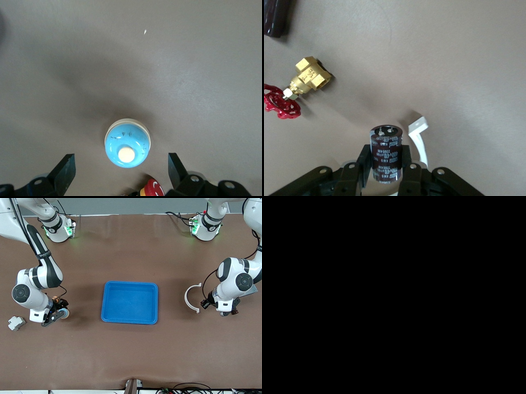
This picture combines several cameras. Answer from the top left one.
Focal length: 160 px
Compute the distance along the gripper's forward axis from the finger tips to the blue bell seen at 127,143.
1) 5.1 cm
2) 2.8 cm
2
